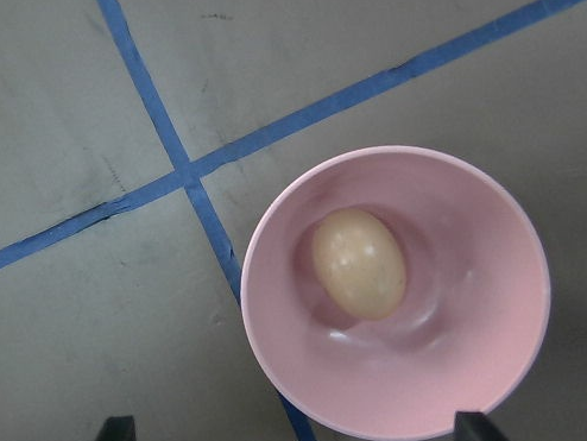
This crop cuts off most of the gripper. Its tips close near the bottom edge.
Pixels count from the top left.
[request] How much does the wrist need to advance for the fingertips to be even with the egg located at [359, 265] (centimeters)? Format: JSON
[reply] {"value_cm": 10.9}
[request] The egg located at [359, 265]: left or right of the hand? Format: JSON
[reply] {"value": "right"}
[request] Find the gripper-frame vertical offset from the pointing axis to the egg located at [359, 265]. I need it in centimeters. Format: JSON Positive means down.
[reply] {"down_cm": -3.0}
